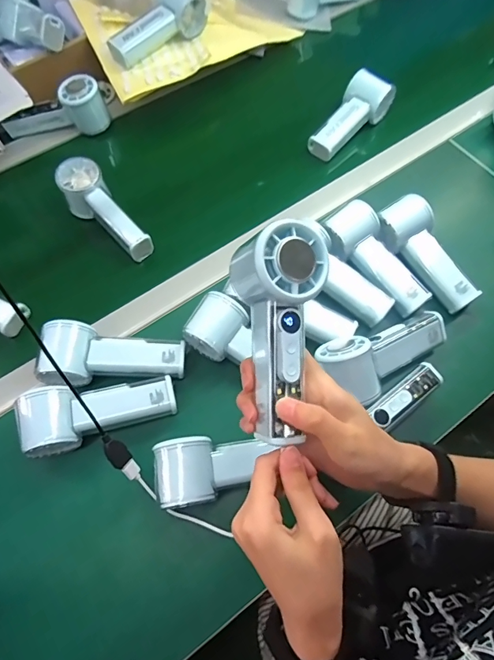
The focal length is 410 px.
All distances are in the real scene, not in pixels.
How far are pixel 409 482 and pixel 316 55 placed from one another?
0.850 meters

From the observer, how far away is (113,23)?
629 millimetres

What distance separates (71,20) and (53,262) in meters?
0.395

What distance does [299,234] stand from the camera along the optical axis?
0.284 meters

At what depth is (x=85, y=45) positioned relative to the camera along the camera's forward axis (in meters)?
0.619

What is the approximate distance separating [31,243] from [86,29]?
1.154 ft

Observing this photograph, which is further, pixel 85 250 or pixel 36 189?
pixel 85 250

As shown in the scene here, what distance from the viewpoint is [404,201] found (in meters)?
0.484

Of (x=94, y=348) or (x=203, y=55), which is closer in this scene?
(x=94, y=348)

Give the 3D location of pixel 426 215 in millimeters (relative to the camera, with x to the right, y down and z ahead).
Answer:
(216, -138, 489)

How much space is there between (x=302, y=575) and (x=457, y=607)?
229 mm

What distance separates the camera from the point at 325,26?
0.746 m

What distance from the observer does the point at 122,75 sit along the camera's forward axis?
59.2 centimetres

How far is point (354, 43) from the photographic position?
86.7 centimetres

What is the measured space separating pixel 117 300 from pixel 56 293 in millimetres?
114

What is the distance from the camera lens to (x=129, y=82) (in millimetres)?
590

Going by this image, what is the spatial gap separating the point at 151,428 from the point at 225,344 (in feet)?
0.386

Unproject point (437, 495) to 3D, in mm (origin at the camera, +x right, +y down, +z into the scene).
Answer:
(149, 129, 317)

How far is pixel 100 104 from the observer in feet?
2.015

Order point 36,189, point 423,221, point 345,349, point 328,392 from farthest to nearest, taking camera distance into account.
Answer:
1. point 36,189
2. point 423,221
3. point 345,349
4. point 328,392

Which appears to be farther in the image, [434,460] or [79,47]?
[79,47]

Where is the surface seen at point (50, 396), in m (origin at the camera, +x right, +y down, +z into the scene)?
(-0.197, 0.066, 0.408)

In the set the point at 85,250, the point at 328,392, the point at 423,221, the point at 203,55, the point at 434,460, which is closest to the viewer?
the point at 328,392
